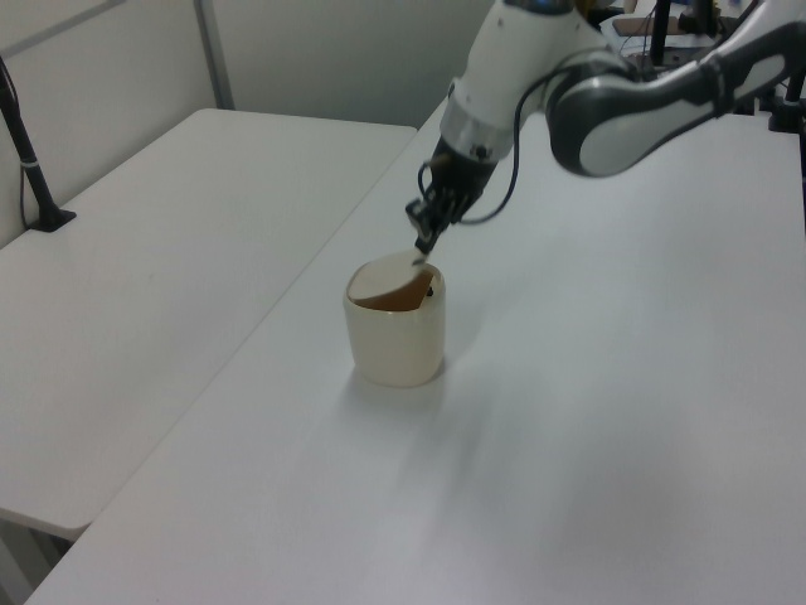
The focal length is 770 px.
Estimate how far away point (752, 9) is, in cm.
72.9
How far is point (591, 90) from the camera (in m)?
0.743
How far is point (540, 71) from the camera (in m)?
0.776
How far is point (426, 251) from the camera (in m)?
0.993
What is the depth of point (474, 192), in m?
0.895
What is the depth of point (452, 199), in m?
0.917
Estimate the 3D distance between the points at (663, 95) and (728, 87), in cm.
6.3
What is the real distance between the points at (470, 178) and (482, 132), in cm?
6.6
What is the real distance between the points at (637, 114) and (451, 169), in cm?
22.3
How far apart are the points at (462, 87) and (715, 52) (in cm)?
25.0
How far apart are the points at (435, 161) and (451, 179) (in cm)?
3.0
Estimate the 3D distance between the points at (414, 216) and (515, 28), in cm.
24.8
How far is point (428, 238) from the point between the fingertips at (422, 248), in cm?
3.1
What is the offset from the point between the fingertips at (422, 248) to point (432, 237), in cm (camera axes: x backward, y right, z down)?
3.0, 1.2, -1.2
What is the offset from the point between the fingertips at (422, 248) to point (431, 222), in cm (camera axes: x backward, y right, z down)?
3.6, 1.0, -3.1
